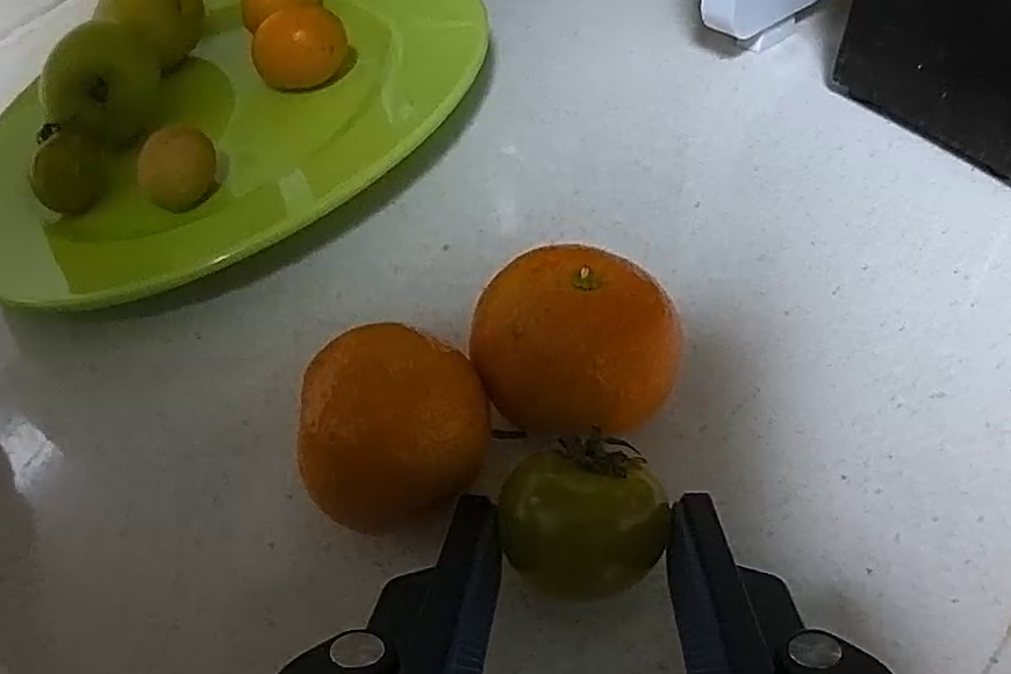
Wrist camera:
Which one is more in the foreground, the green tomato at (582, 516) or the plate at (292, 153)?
Closer: the green tomato
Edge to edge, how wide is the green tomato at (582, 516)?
I'd put it at 3 centimetres.
